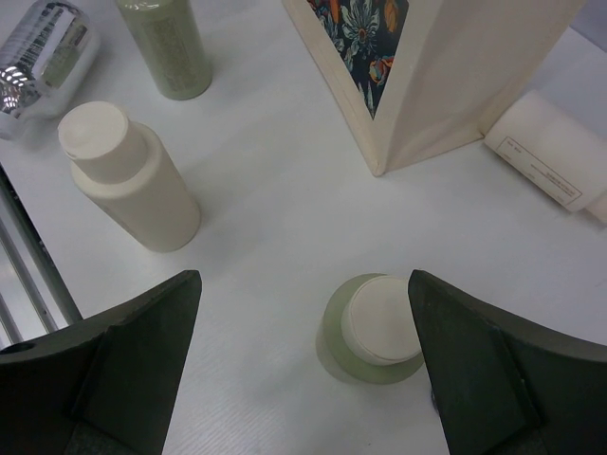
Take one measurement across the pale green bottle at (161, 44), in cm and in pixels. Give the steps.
Actual size ≈ 6.4 cm
Edges: (142, 54), (197, 28)
Apparent size = √((197 - 142)² + (54 - 28)²) = 61 px
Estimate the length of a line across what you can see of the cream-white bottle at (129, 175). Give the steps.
Actual size ≈ 6.4 cm
Edges: (99, 206), (161, 144)
Apparent size = √((161 - 99)² + (206 - 144)²) = 88 px
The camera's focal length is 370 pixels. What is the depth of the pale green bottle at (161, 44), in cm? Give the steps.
Distance from the camera = focal length · actual size / apparent size = 370 · 6.4 / 61 = 38.8 cm
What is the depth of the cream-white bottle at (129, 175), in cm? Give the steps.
Distance from the camera = focal length · actual size / apparent size = 370 · 6.4 / 88 = 26.9 cm
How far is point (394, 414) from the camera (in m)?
0.324
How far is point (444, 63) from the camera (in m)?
0.284
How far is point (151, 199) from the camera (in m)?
0.287
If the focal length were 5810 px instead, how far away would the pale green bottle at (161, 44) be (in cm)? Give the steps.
Distance from the camera = focal length · actual size / apparent size = 5810 · 6.4 / 61 = 609.6 cm
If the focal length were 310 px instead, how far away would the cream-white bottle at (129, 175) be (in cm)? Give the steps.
Distance from the camera = focal length · actual size / apparent size = 310 · 6.4 / 88 = 22.5 cm
